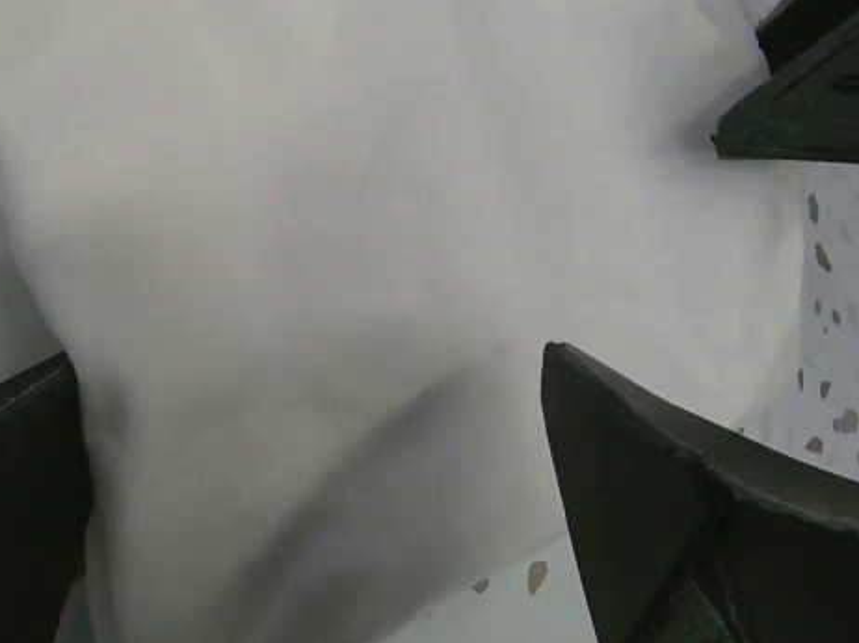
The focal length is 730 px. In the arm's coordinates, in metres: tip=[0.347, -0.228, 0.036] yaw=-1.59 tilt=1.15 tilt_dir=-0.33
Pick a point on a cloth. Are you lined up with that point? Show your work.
Cloth: pixel (354, 77)
Where the gripper would land if lowered straight down: (297, 361)
Gap right in the image ≈ 0.018 m
Gap up in the image ≈ 0.073 m
Image right, in the arm's axes = (cos(yaw), sin(yaw)) = (cos(-1.59), sin(-1.59)) = (-0.019, -1.000)
Image up, in the arm's axes = (-sin(yaw), cos(yaw)) = (1.000, -0.019)
Move = gap right × image right + gap up × image up = 0.018 × (-0.019, -1.000) + 0.073 × (1.000, -0.019) = (0.073, -0.019) m
Goal = tip + move = (0.347, -0.228) + (0.073, -0.019) = (0.420, -0.247) m
Distance to move = √(0.073² + (-0.019)²) = 0.075 m
Lined up (within 0.02 m)? 0.075 ≥ 0.02, so no
